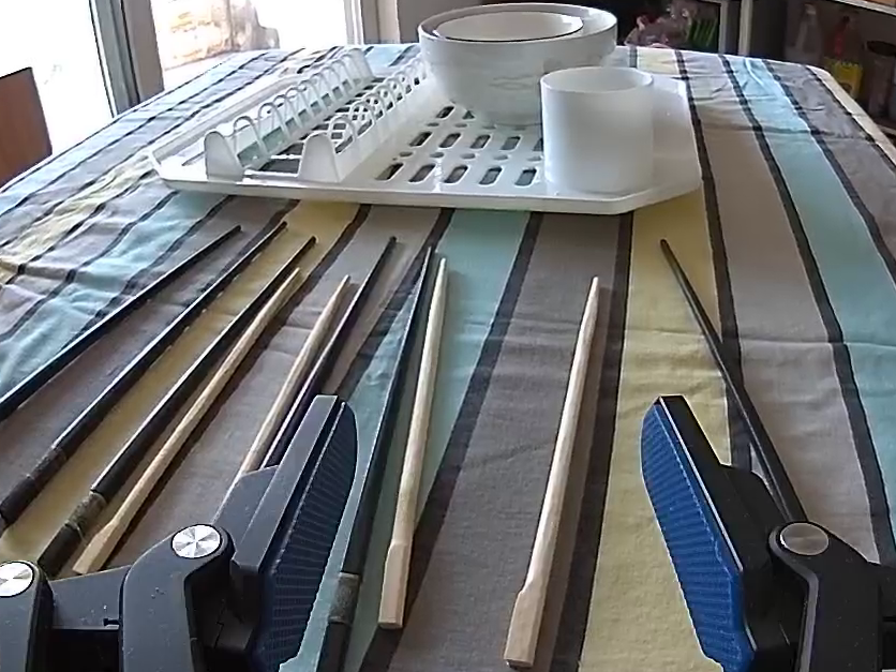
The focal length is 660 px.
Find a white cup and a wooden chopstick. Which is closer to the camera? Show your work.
White cup: at (596, 109), depth ≈ 35.8 cm
Wooden chopstick: at (531, 603), depth ≈ 17.3 cm
Comparison: 17.3 < 35.8
Closer: wooden chopstick
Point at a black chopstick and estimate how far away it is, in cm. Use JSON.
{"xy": [144, 361], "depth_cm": 26.8}
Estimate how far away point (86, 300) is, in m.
0.316
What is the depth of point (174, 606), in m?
0.062
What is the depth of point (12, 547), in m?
0.175
